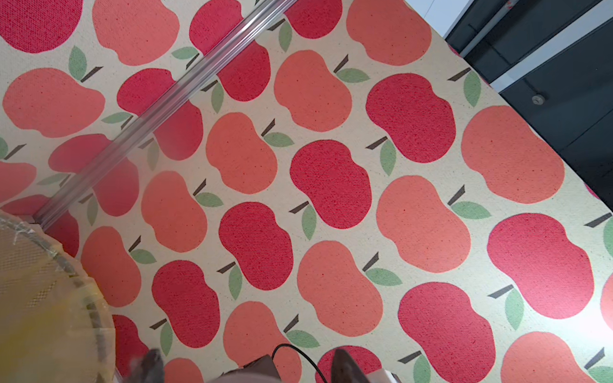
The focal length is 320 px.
> Quick sanity check: the spot at pixel (412, 224) more than 39 cm out from the camera?
a: Yes
b: No
a
> Can you tell how far the spot at pixel (131, 193) is from the camera?
a: 273.1 cm
b: 536.0 cm
c: 139.1 cm
d: 70.9 cm
d
> Which of the spot at pixel (361, 136) and the spot at pixel (14, 13) is the camera farther from?
a: the spot at pixel (14, 13)
b: the spot at pixel (361, 136)
b
> i need the depth for the spot at pixel (169, 216)
a: 34.7 cm
b: 70.3 cm
c: 142.3 cm
b
> please estimate depth for the spot at pixel (264, 267)
a: 135.0 cm
b: 68.9 cm
b
> i need the depth for the spot at pixel (219, 274)
a: 136.3 cm
b: 69.0 cm
b
> Please compute the straight-line distance between the spot at pixel (361, 136) and the spot at pixel (169, 216).
a: 23.2 cm
b: 46.0 cm
b
